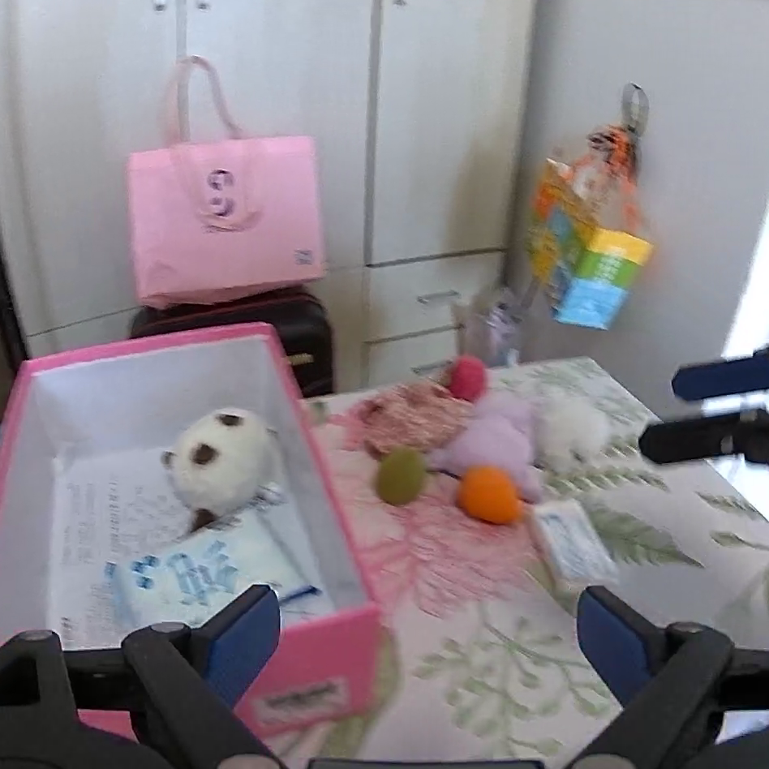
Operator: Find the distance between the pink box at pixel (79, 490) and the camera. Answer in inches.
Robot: about 17.5 in
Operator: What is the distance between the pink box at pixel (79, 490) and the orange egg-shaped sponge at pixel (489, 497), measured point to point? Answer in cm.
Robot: about 33.3 cm
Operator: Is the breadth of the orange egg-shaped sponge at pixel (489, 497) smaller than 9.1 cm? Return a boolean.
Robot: true
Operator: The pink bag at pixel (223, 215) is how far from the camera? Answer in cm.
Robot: about 89.4 cm
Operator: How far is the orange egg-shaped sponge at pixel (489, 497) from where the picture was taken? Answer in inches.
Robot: about 17.9 in
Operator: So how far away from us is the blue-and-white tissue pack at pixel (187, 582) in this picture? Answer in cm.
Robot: about 36.4 cm
